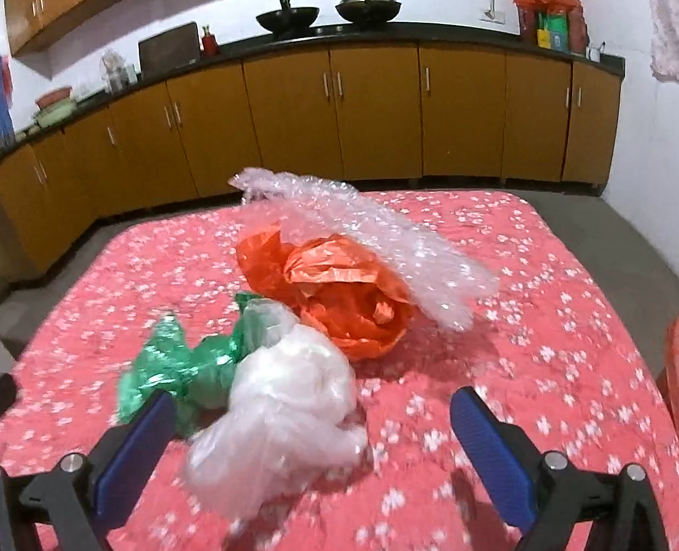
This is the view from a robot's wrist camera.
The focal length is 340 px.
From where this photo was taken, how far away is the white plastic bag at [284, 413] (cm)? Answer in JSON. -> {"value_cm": 12.3}
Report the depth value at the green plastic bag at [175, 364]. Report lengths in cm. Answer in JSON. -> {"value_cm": 16.5}
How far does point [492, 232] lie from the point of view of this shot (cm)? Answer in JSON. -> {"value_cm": 30.9}
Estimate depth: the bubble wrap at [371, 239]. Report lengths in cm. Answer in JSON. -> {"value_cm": 17.1}
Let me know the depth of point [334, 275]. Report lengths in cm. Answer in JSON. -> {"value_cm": 17.9}
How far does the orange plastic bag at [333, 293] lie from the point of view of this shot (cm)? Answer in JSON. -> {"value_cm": 18.3}
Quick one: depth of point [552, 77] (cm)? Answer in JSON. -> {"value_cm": 113.0}
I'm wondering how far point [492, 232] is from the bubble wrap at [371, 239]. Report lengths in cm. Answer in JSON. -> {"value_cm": 19.5}
